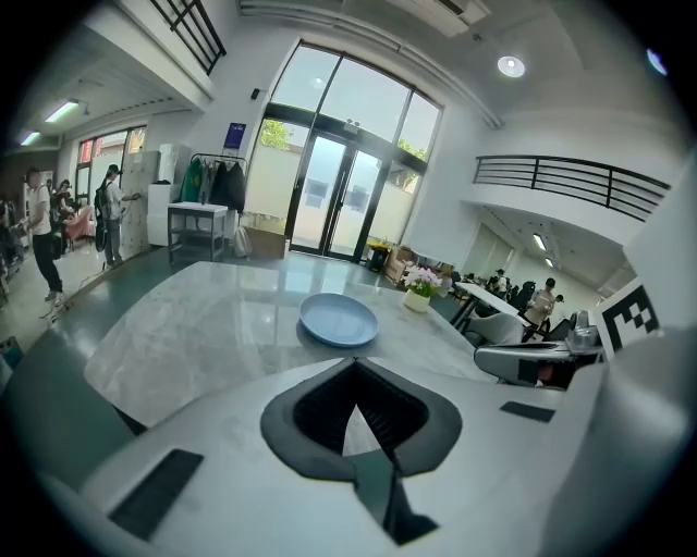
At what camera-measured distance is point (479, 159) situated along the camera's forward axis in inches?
118.70

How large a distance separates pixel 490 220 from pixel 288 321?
20.081 feet

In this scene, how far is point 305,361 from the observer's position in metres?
0.338

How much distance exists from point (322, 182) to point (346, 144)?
0.897 metres

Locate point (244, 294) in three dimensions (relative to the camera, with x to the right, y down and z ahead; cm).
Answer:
(-34.7, 5.1, 47.8)

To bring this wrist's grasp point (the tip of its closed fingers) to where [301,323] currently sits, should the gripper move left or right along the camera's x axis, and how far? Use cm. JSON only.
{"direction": "left", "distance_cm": 15.1}

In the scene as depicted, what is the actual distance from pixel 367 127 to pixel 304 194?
1.853 m

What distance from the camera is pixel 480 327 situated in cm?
108.7

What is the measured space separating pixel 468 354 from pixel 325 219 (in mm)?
3164

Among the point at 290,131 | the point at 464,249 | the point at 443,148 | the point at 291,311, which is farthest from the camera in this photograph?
the point at 464,249

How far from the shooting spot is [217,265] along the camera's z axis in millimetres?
575

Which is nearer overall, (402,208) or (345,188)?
(345,188)

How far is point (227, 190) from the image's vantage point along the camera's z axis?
1.960 metres

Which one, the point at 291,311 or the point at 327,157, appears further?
the point at 327,157

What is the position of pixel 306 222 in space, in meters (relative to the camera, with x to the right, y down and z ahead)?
(-0.879, -1.099, 3.064)

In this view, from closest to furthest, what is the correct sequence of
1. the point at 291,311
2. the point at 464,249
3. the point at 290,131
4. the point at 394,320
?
the point at 291,311
the point at 394,320
the point at 290,131
the point at 464,249

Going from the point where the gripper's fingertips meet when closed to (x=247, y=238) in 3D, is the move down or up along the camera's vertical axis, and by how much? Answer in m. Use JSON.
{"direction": "up", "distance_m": 0.704}

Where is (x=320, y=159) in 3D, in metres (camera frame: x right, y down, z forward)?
(-0.576, -2.231, 2.655)

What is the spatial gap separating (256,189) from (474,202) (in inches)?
189.54

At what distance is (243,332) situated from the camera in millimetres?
347

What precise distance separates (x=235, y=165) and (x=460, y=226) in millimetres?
5023

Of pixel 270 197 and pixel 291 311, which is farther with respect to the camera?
pixel 270 197

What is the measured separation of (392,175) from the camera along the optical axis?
316.8 cm

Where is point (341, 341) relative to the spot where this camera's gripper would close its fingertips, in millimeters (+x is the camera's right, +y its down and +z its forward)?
(-35, 116, 317)

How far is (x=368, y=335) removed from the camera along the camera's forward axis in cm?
46.2

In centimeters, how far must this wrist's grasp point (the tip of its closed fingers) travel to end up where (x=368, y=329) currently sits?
40.8

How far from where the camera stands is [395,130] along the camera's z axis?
106.42 inches
